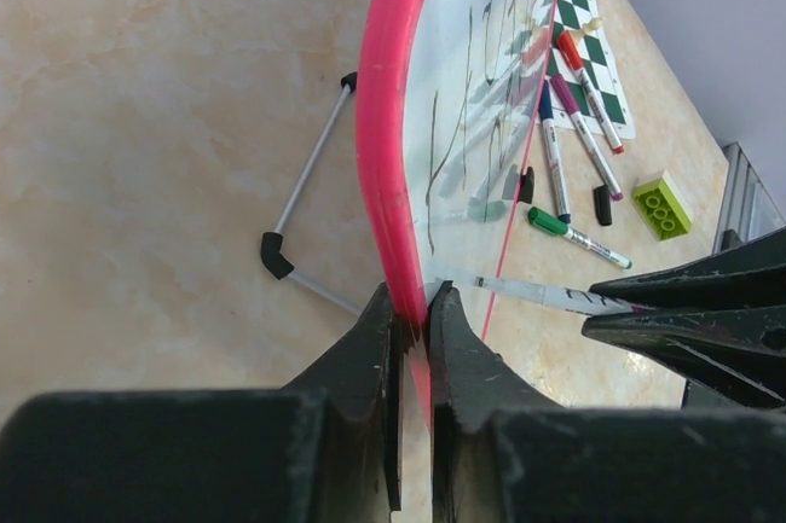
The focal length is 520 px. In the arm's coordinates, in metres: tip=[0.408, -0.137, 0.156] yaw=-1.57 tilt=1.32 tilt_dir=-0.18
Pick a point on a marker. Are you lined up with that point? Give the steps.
Marker: at (538, 218)
Going straight down, the gripper lands at: (248, 364)
Offset right in the image ≈ 0.226 m
Offset up in the image ≈ 0.138 m
Image right, in the arm's axes = (cos(yaw), sin(yaw)) = (cos(-1.57), sin(-1.57)) = (0.001, -1.000)
Image up, in the arm's axes = (-sin(yaw), cos(yaw)) = (1.000, 0.001)
Move = offset right · image right + offset up · image up = 0.226 · (0.001, -1.000) + 0.138 · (1.000, 0.001) = (0.138, -0.226) m
New position = tip + move = (0.408, -0.137) + (0.138, -0.226) = (0.546, -0.363) m
Distance to move = √(0.138² + (-0.226)²) = 0.265 m
Lined up (within 0.02 m)? 0.265 ≥ 0.02, so no
